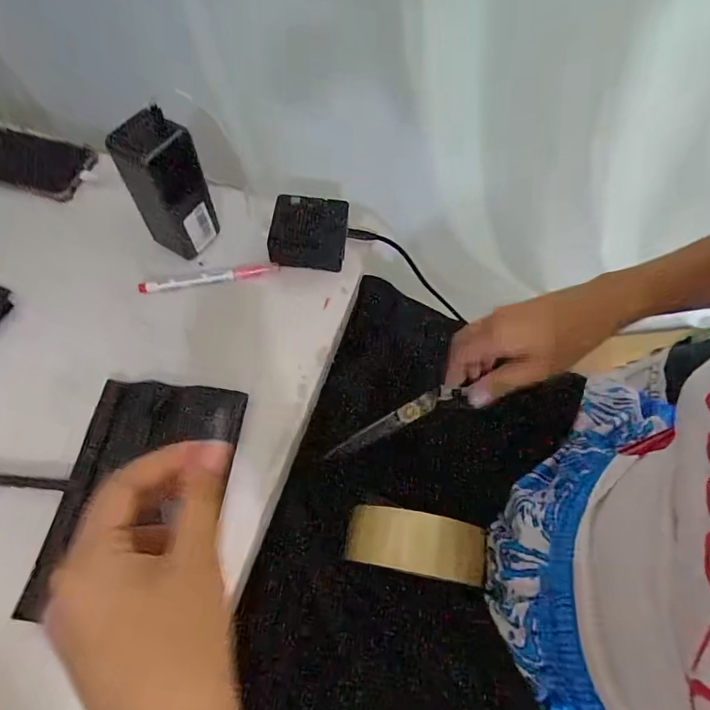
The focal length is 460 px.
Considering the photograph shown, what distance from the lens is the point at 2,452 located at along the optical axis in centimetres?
38.5

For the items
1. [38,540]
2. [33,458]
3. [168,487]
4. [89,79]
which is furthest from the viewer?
[89,79]

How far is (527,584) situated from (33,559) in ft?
1.22

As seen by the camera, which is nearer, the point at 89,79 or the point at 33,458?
the point at 33,458

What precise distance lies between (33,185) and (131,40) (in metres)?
0.32

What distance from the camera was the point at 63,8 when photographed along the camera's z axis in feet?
2.22

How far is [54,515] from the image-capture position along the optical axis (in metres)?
0.35

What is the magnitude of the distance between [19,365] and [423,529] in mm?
396

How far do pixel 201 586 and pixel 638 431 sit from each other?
39.1 centimetres

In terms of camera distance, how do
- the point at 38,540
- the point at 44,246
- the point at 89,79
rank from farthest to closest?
the point at 89,79
the point at 44,246
the point at 38,540

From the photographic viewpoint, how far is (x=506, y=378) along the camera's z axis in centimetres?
35.1

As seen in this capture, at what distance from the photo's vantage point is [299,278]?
18.61 inches

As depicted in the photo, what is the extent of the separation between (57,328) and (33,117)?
25.99 inches

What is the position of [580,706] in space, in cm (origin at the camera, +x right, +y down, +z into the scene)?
(15.2, 23.7, 30.8)

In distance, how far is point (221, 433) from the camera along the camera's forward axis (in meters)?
0.39

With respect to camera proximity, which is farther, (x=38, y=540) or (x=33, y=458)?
(x=33, y=458)

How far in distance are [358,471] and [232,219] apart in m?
0.30

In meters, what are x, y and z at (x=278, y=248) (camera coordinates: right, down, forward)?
(-0.078, -0.109, 0.467)

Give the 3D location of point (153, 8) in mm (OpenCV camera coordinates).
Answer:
(-265, -456, 600)

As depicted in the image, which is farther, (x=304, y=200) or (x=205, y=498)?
(x=304, y=200)

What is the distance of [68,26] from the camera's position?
70.0 centimetres

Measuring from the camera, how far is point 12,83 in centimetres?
79.9

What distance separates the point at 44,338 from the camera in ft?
1.42
